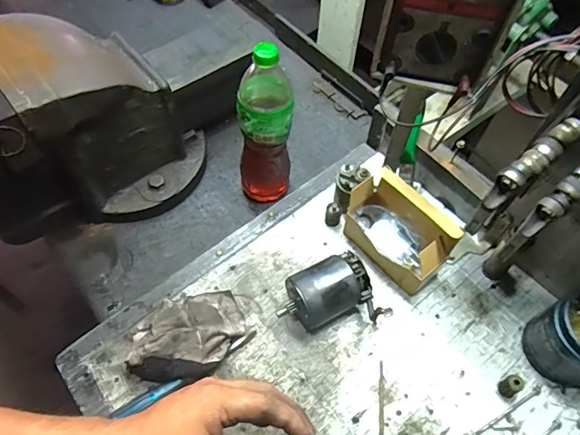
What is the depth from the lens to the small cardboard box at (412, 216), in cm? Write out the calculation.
Opposite edges: (352, 190), (441, 267)
Actual size across the view ≈ 16.1 cm
Size in the image = √((441 − 352)² + (267 − 190)²) = 118 px
Focal length ≈ 450 px
Distance from the camera = focal length × actual size / size in the image = 450 × 16.1 / 118 = 61.4 cm
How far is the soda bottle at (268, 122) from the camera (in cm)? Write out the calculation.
Opposite edges: (264, 40), (264, 203)
Actual size across the view ≈ 23.5 cm
Size in the image = 203 − 40 = 163 px
Distance from the camera = focal length × actual size / size in the image = 450 × 23.5 / 163 = 64.9 cm
